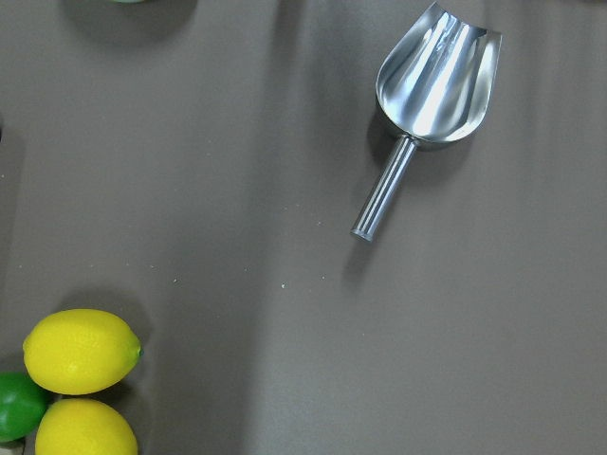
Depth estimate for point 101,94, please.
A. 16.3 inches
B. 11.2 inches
A
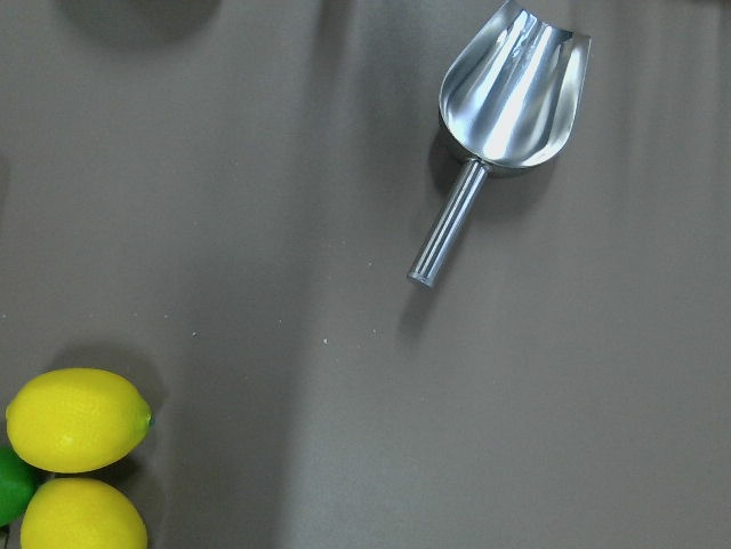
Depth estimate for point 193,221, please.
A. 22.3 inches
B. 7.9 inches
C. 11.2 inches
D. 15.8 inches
D
